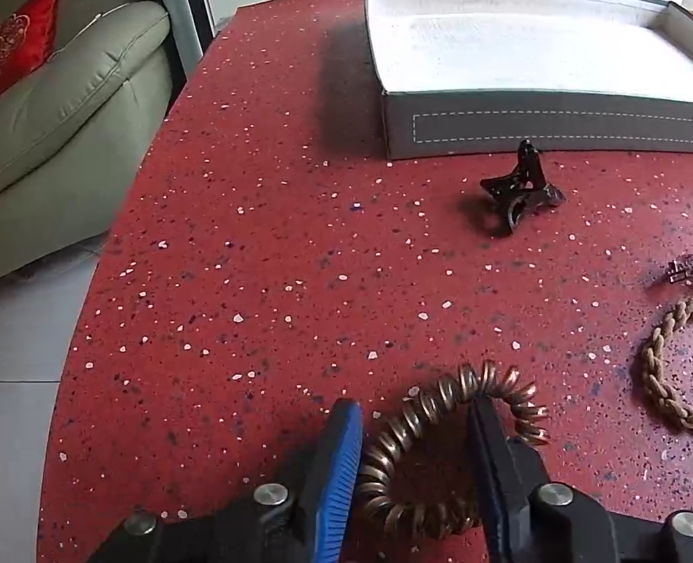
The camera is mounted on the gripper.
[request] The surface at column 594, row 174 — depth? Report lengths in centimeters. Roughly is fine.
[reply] 18 cm
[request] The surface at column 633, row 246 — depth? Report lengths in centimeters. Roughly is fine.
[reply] 15 cm
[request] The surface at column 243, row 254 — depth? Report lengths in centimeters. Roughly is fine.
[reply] 19 cm
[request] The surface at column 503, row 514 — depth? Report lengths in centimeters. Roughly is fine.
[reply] 7 cm
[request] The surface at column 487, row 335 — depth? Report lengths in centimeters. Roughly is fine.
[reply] 14 cm
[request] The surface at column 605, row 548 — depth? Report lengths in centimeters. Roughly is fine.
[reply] 5 cm
